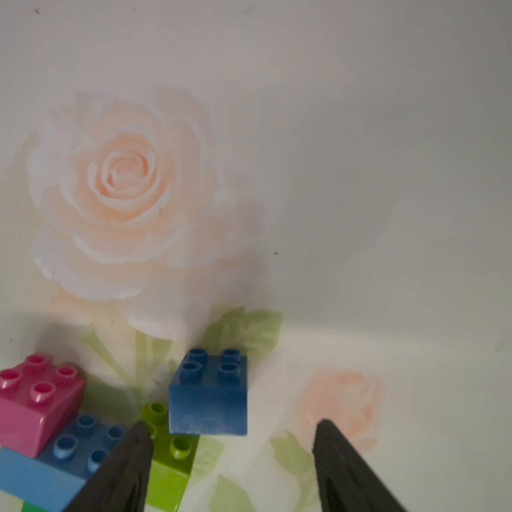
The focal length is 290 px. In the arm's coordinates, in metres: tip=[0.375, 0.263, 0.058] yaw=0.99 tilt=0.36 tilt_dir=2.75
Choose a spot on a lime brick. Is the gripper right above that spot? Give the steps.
Lime brick: pixel (172, 461)
Where the gripper would land: (237, 397)
Offset right in the picture: about -0.030 m
Offset up in the picture: about -0.035 m
Picture right, in the arm's axes = (cos(yaw), sin(yaw)) = (cos(0.99), sin(0.99)) = (0.549, 0.836)
Picture up, in the arm's axes = (-sin(yaw), cos(yaw)) = (-0.836, 0.549)
Move = offset right * picture right + offset up * picture up = -0.030 * (0.549, 0.836) + (-0.035) * (-0.836, 0.549) = (0.013, -0.044) m
Goal = tip + move = (0.375, 0.263) + (0.013, -0.044) = (0.388, 0.219) m
Length of the move = sqrt(0.013^2 + (-0.044)^2) = 0.046 m
Lined up (within 0.02 m)? 0.046 >= 0.02, so no
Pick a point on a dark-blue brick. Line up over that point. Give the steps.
Dark-blue brick: pixel (207, 399)
Where the gripper would land: (237, 397)
Offset right in the picture: about -0.012 m
Offset up in the picture: about -0.001 m
Picture right, in the arm's axes = (cos(yaw), sin(yaw)) = (cos(0.99), sin(0.99)) = (0.549, 0.836)
Picture up, in the arm's axes = (-sin(yaw), cos(yaw)) = (-0.836, 0.549)
Move = offset right * picture right + offset up * picture up = -0.012 * (0.549, 0.836) + (-0.001) * (-0.836, 0.549) = (-0.006, -0.011) m
Goal = tip + move = (0.375, 0.263) + (-0.006, -0.011) = (0.369, 0.252) m
Length of the move = sqrt((-0.006)^2 + (-0.011)^2) = 0.013 m
Lined up before the move (within 0.02 m)? 0.013 < 0.02, so yes
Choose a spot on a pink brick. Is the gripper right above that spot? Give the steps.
Pink brick: pixel (25, 405)
Where the gripper would land: (237, 397)
Offset right in the picture: about -0.098 m
Offset up in the picture: about -0.013 m
Picture right, in the arm's axes = (cos(yaw), sin(yaw)) = (cos(0.99), sin(0.99)) = (0.549, 0.836)
Picture up, in the arm's axes = (-sin(yaw), cos(yaw)) = (-0.836, 0.549)
Move = offset right * picture right + offset up * picture up = -0.098 * (0.549, 0.836) + (-0.013) * (-0.836, 0.549) = (-0.043, -0.089) m
Goal = tip + move = (0.375, 0.263) + (-0.043, -0.089) = (0.332, 0.174) m
Length of the move = sqrt((-0.043)^2 + (-0.089)^2) = 0.099 m
Lined up (within 0.02 m)? 0.099 >= 0.02, so no
